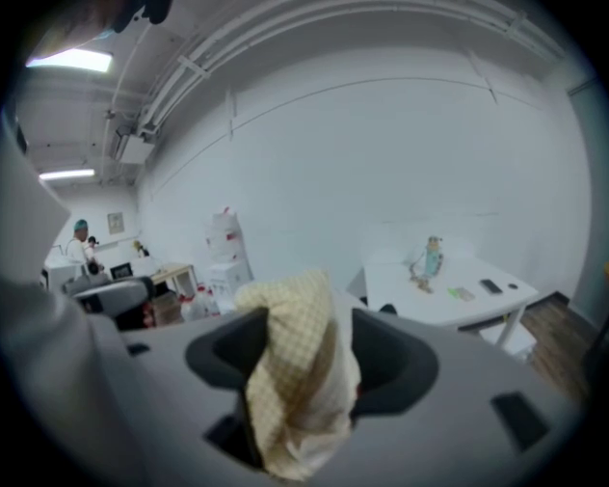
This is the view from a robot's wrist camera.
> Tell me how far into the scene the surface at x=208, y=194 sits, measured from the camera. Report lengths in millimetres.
About 1425 mm
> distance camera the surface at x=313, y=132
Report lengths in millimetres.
About 921 mm
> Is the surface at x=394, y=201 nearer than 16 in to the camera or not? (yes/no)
No
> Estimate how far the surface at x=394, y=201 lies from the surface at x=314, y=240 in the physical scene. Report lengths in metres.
About 0.642 m
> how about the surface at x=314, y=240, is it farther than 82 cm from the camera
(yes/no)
Yes
